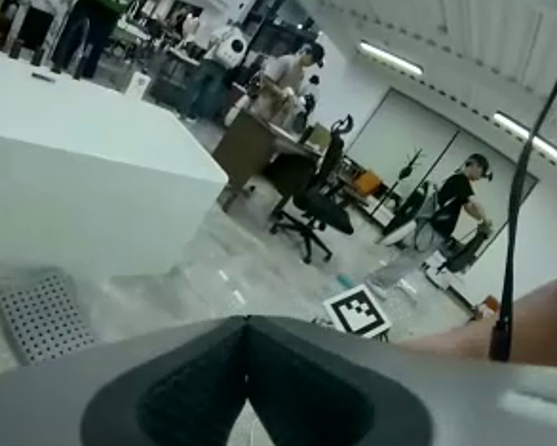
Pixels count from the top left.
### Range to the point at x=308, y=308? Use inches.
Approximately 73.3 in.

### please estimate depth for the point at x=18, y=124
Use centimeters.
Approximately 56.0 cm.

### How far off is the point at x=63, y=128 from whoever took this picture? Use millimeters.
Approximately 696 mm.

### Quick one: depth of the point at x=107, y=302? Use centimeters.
Approximately 100.1 cm.

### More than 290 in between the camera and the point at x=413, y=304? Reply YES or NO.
NO.

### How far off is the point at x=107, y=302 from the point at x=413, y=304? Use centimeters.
Approximately 316.8 cm.

